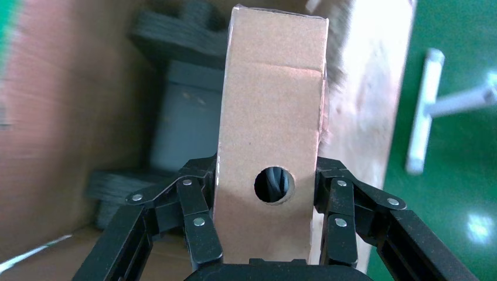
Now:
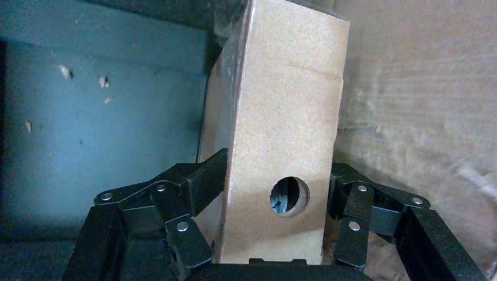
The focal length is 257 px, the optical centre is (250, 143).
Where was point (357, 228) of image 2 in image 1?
on the gripper
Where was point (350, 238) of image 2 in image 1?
on the gripper
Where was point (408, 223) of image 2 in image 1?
on the gripper
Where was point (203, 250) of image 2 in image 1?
on the gripper
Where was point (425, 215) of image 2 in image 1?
on the gripper
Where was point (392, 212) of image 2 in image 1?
on the gripper
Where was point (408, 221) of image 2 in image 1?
on the gripper
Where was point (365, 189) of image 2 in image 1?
on the gripper
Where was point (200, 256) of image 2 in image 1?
on the gripper
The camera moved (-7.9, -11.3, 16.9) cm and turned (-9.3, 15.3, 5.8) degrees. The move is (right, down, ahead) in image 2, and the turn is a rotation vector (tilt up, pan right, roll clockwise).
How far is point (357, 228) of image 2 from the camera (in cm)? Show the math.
In image 1: it moves with the camera, so can't triangulate
Estimated depth ~ 8.7 cm
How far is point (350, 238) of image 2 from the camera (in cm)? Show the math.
In image 1: it moves with the camera, so can't triangulate
Estimated depth ~ 8.3 cm
